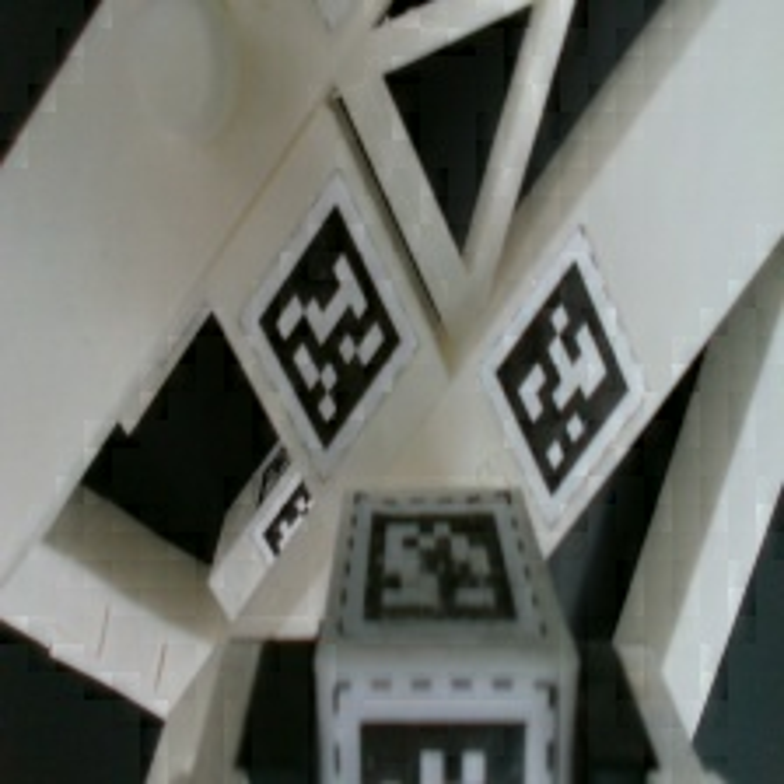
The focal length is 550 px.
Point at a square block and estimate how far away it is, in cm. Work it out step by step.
Location: (446, 652)
Opposite edges: (323, 637), (568, 637)
Size in pixels = 568 - 323 = 245 px
True size: about 2.8 cm
Distance = focal length * true size / size in pixels = 550 * 2.8 / 245 = 6.3 cm
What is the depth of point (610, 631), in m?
0.23
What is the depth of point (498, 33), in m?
0.19
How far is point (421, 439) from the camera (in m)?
0.11
